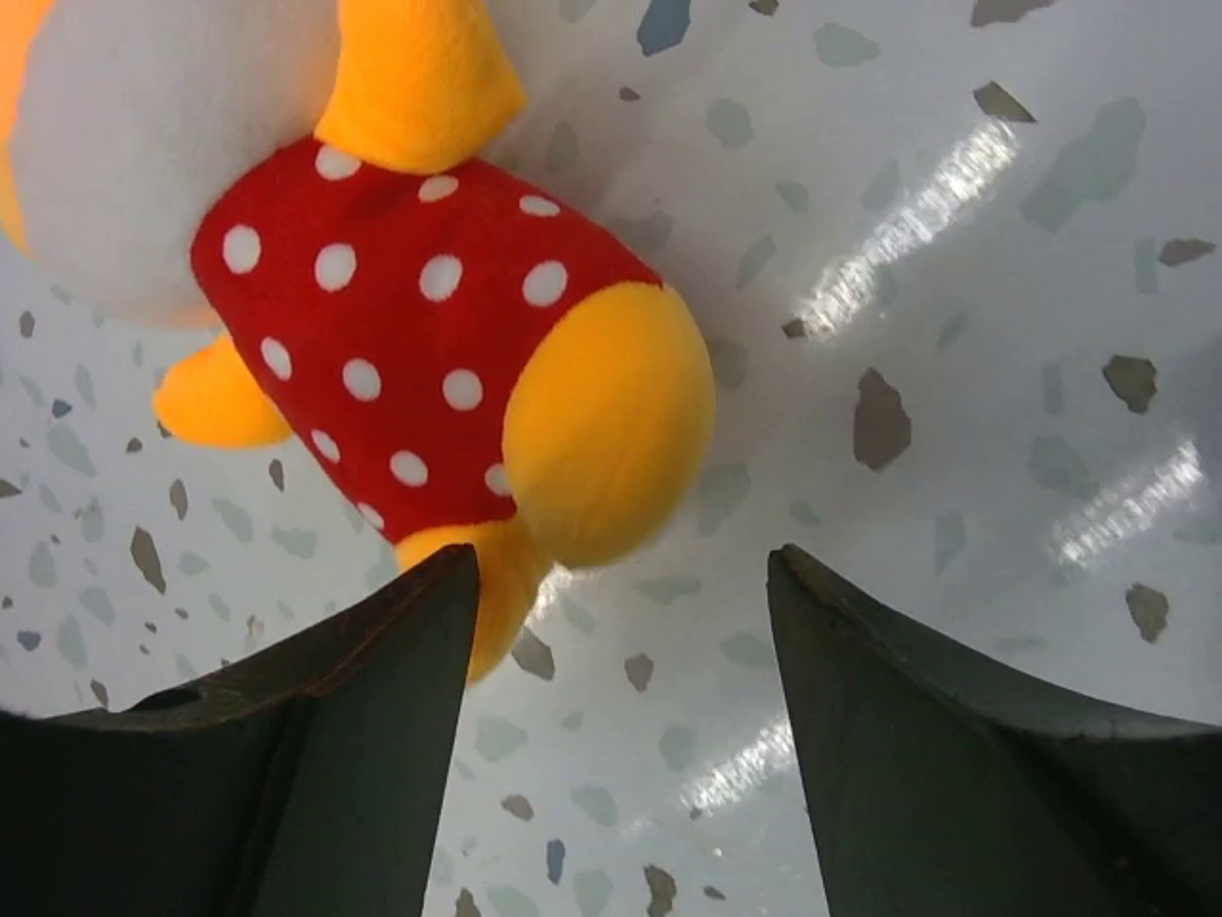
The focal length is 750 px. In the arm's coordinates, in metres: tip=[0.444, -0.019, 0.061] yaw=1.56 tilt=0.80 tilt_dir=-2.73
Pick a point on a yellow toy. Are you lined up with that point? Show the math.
Yellow toy: pixel (252, 167)
Spot straight below the gripper: (690, 514)
Error right in the picture ≈ -0.058 m
Error up in the picture ≈ 0.074 m
Picture right, in the arm's axes = (cos(yaw), sin(yaw)) = (cos(1.56), sin(1.56)) = (0.011, 1.000)
Picture up, in the arm's axes = (-sin(yaw), cos(yaw)) = (-1.000, 0.011)
Move = error right × picture right + error up × picture up = -0.058 × (0.011, 1.000) + 0.074 × (-1.000, 0.011) = (-0.075, -0.057) m
Target = tip + move = (0.444, -0.019) + (-0.075, -0.057) = (0.369, -0.076) m
Distance to move = √((-0.075)² + (-0.057)²) = 0.094 m
Lined up (within 0.02 m)? 0.094 ≥ 0.02, so no
